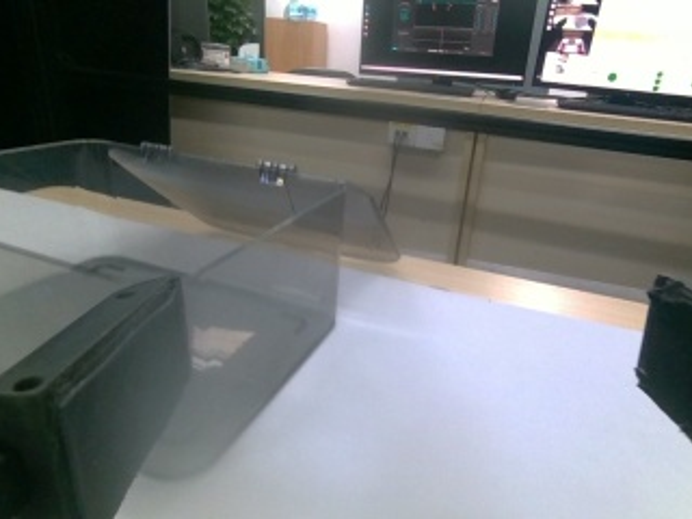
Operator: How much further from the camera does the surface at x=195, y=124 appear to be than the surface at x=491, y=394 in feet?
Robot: Something like 4.6 ft.
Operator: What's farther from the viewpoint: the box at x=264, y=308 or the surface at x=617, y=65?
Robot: I'd go with the surface at x=617, y=65.
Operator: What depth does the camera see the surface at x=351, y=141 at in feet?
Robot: I'd estimate 4.9 ft.
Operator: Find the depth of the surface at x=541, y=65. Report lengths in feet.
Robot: Looks like 5.0 ft.
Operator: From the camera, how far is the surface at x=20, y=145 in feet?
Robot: Depth: 4.6 ft.
